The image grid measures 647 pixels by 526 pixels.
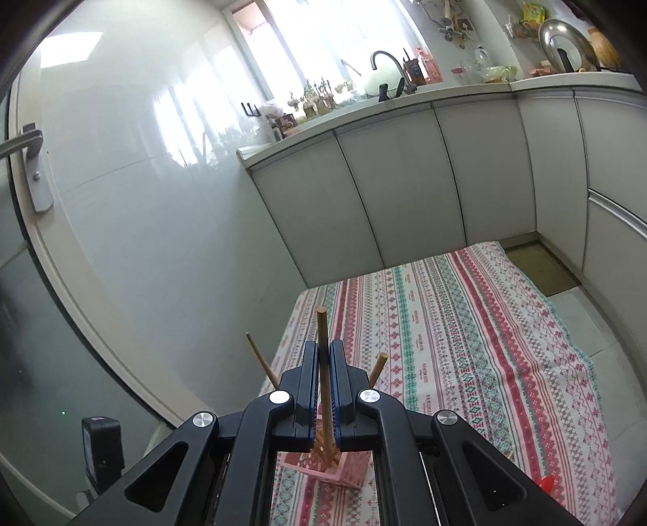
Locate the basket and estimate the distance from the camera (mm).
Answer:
(348, 471), 226 mm

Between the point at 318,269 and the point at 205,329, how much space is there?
0.70 m

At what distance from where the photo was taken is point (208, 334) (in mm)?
616

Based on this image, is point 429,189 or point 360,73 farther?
point 360,73

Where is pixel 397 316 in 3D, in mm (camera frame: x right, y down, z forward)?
(158, 69, 523)

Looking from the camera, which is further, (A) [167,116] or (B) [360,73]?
(B) [360,73]

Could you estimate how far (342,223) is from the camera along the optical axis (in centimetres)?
105.8

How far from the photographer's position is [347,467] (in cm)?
22.3

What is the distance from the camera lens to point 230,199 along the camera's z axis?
836mm

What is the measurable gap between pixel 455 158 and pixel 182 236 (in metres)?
1.01

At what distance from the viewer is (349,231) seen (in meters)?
1.07

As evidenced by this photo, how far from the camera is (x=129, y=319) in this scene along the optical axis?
0.40 meters

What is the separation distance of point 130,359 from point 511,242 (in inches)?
55.37

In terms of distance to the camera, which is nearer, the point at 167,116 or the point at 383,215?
the point at 167,116

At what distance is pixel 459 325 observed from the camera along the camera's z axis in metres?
0.42

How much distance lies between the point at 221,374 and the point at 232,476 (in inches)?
26.25

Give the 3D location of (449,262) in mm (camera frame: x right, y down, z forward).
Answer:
(321, -56, 589)

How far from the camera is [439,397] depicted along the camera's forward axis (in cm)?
32.4
